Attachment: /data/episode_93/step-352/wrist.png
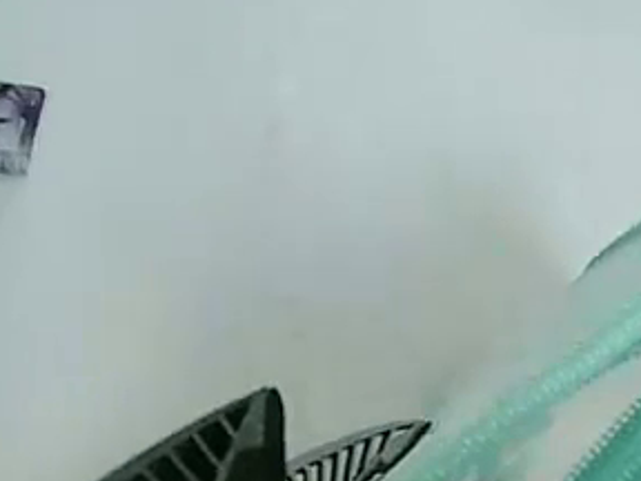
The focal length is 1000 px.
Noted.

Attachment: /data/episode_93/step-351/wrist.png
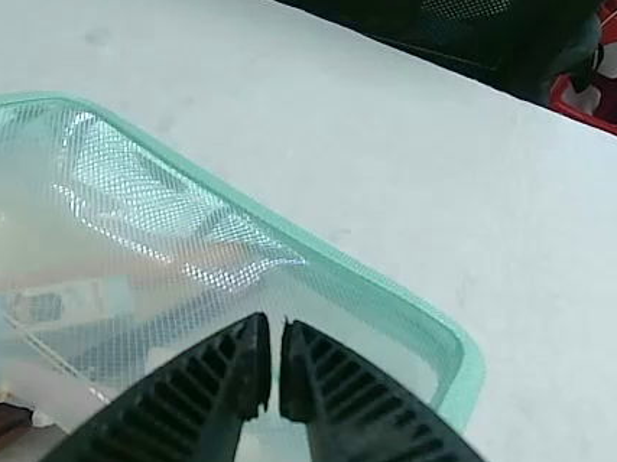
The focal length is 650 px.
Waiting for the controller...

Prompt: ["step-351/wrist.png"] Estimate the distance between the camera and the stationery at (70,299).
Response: 0.234 meters

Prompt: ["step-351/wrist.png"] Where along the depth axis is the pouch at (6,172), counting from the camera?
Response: 0.268 meters

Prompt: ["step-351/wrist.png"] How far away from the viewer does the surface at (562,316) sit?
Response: 0.308 meters

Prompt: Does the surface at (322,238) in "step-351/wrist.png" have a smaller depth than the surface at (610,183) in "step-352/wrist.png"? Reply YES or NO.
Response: YES

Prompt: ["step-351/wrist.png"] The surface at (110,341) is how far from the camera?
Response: 0.226 meters

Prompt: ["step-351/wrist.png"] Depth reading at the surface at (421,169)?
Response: 0.354 meters

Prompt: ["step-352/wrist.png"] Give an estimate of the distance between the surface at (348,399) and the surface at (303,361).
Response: 0.027 meters

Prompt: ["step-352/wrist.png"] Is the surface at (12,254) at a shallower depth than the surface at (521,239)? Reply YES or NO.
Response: NO

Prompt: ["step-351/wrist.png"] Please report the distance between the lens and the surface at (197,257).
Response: 0.266 meters

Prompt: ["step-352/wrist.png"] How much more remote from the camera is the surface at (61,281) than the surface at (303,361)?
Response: 0.063 meters

